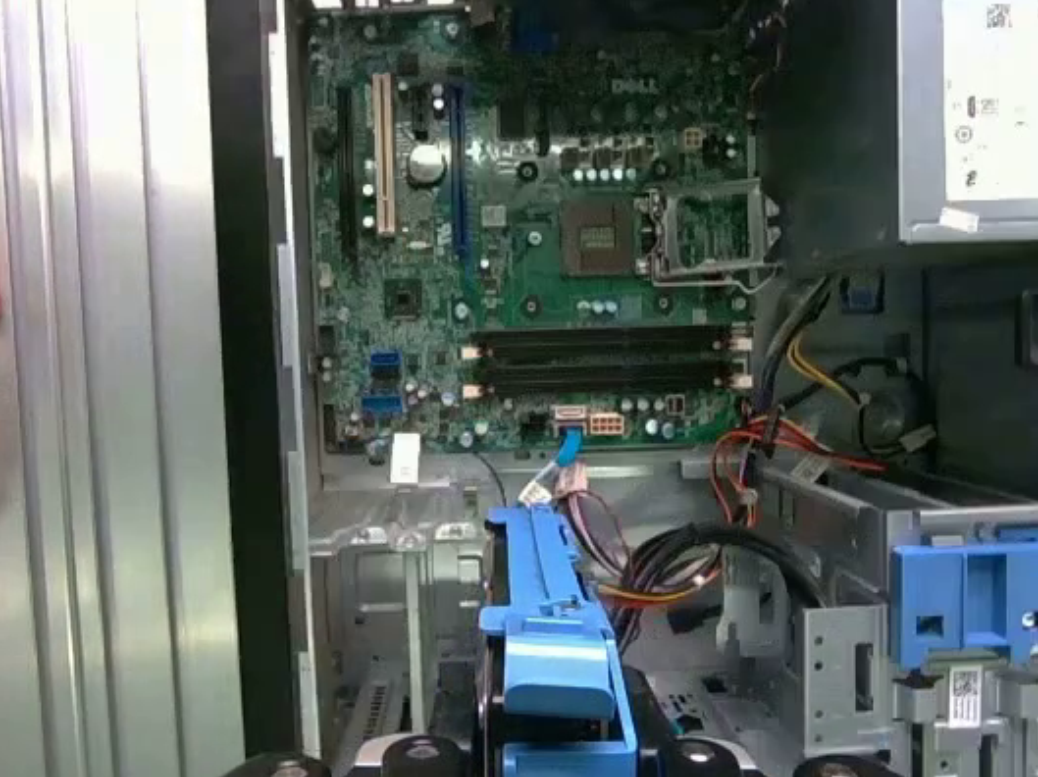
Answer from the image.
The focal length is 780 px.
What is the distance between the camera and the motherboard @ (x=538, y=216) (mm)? Roughly 433 mm from the viewpoint.
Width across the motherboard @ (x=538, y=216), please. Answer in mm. Around 247 mm, I'd say.
